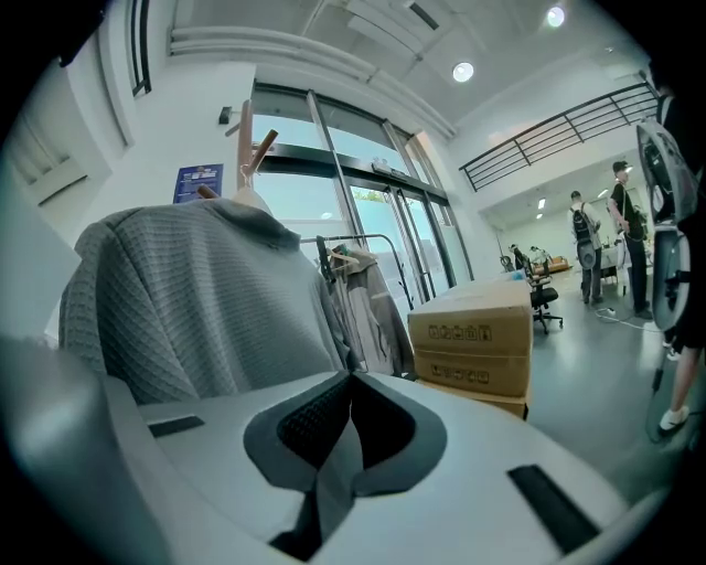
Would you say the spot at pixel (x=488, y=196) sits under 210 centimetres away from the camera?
no
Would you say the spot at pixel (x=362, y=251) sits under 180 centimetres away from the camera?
yes
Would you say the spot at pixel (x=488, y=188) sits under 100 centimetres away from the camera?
no
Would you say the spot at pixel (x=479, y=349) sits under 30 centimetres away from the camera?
no
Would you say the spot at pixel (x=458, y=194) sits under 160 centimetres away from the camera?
no
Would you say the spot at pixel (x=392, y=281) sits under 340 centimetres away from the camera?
yes
